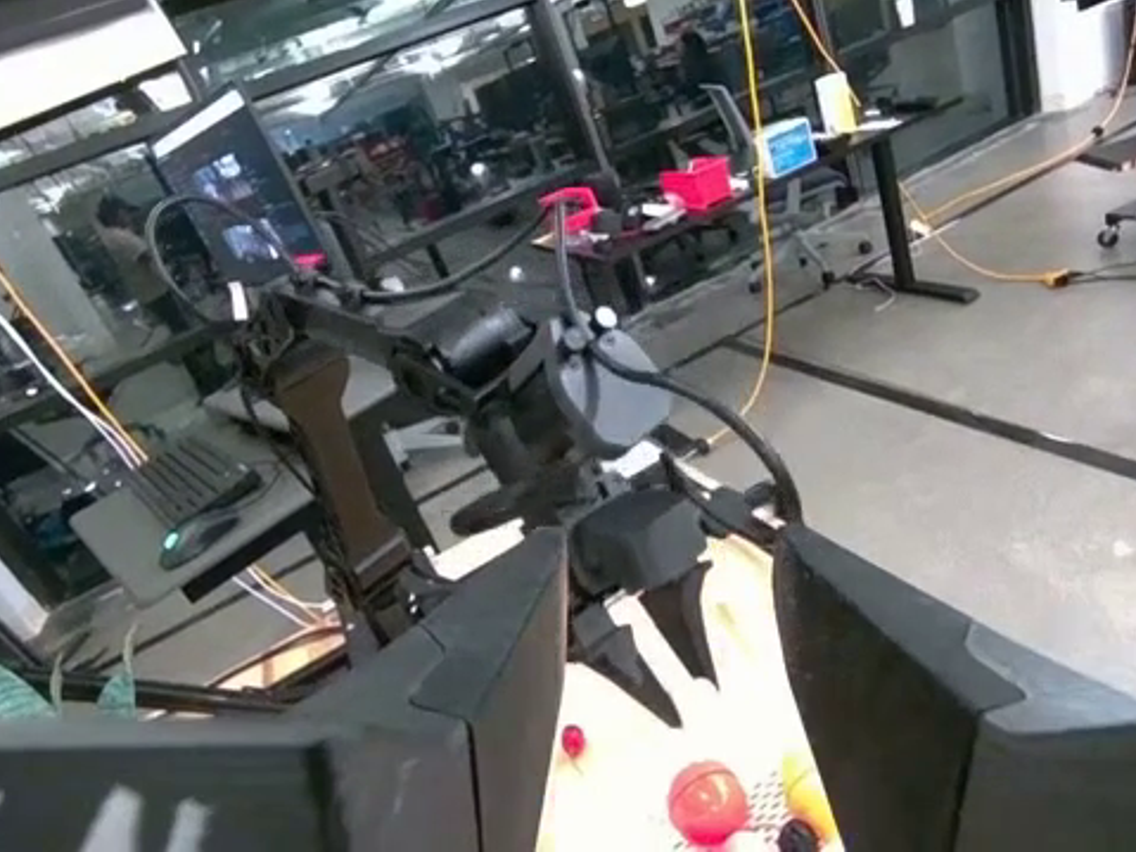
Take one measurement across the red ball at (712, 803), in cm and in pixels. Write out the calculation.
True size ≈ 5.1 cm
Opposite edges: (669, 803), (745, 803)
Size in pixels = 745 - 669 = 76 px
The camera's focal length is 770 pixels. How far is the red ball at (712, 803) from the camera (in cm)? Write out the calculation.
Distance from the camera = focal length · true size / size in pixels = 770 · 5.1 / 76 = 51.7 cm
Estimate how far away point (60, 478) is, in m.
3.47
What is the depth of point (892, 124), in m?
2.77
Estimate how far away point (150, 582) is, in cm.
110.4
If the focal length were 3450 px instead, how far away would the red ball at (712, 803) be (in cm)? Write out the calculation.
Distance from the camera = focal length · true size / size in pixels = 3450 · 5.1 / 76 = 231.5 cm
